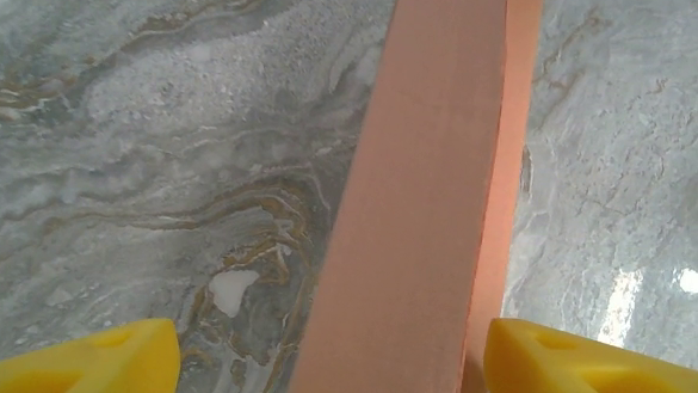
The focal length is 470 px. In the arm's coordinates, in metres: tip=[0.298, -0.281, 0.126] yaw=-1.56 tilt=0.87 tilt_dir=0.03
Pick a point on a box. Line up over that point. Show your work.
Box: at (414, 228)
Where the gripper would land: (331, 347)
Error right in the picture ~ 0.017 m
Error up in the picture ~ 0.023 m
Picture right, in the arm's axes = (cos(yaw), sin(yaw)) = (cos(-1.56), sin(-1.56)) = (0.011, -1.000)
Picture up, in the arm's axes = (-sin(yaw), cos(yaw)) = (1.000, 0.011)
Move = error right * picture right + error up * picture up = 0.017 * (0.011, -1.000) + 0.023 * (1.000, 0.011) = (0.023, -0.017) m
Goal = tip + move = (0.298, -0.281) + (0.023, -0.017) = (0.321, -0.298) m
Length of the move = sqrt(0.023**2 + (-0.017)**2) = 0.029 m
Lined up before moving (within 0.02 m)? 0.029 >= 0.02, so no
